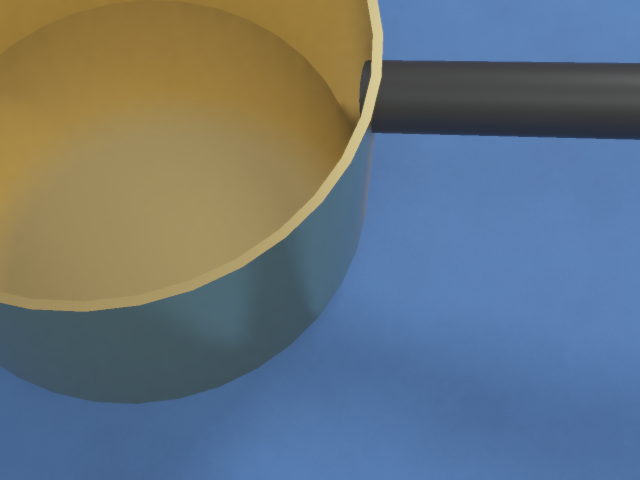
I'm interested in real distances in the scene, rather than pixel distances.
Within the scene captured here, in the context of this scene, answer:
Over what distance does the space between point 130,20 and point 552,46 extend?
16.3 centimetres

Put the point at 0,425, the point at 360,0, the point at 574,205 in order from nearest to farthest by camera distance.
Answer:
the point at 360,0 → the point at 0,425 → the point at 574,205

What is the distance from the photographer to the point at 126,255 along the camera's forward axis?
1.447 feet

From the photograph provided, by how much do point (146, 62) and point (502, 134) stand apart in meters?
0.17

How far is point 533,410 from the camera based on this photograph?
0.42 metres

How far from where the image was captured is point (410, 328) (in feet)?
1.42

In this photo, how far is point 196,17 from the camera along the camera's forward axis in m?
0.48

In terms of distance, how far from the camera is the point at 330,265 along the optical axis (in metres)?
0.41

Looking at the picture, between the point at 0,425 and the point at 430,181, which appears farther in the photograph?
the point at 430,181

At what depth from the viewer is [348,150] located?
0.35m

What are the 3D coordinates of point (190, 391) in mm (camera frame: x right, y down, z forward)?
(-44, 51, 420)

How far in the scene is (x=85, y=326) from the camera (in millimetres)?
347

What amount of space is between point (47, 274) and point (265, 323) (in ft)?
0.30

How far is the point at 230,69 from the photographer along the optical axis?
0.47 metres

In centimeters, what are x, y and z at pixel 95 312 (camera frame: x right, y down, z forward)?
(-6.1, 2.0, 33.7)

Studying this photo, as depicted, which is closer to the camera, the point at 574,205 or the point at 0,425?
the point at 0,425

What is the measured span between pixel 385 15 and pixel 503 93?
141 millimetres

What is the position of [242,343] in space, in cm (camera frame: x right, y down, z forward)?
(-2.5, 3.3, 39.7)

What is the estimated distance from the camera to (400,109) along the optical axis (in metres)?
0.36

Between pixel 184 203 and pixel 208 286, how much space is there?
11.3 cm

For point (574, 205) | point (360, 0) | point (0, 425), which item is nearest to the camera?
point (360, 0)
